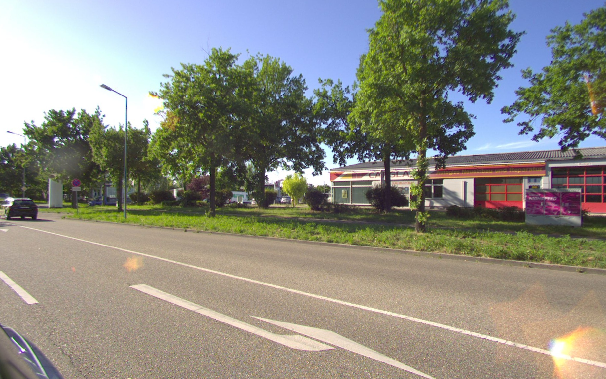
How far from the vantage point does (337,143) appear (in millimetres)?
20496

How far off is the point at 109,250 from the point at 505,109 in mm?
19093

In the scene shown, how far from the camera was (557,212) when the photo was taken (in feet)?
49.4

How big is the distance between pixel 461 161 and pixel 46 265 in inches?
1241

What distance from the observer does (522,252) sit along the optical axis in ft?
28.3

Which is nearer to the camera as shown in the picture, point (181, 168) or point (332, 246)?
point (332, 246)

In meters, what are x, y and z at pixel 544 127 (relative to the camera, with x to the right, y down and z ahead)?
(11.23, -2.82, 15.69)

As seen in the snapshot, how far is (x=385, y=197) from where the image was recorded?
2265 centimetres

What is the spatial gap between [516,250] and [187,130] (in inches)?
569

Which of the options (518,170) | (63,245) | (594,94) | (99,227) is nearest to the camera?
(63,245)

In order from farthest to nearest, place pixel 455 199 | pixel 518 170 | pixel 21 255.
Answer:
pixel 455 199 → pixel 518 170 → pixel 21 255

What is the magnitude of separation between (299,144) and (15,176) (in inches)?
2327

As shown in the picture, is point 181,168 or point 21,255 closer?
point 21,255

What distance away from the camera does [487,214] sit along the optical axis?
727 inches

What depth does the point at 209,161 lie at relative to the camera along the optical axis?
19.8 metres

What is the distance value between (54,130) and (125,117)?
56.8 feet

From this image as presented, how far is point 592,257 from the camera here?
8.18 m

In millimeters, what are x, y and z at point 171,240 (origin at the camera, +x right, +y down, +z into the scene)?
(-5127, 1925, 12658)

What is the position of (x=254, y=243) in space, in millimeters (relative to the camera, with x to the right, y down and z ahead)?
(-1782, 1921, 12118)

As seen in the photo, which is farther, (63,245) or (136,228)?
(136,228)

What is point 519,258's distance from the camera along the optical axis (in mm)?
8575

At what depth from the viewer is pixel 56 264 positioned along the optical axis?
7.32 m

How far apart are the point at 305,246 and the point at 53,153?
101ft
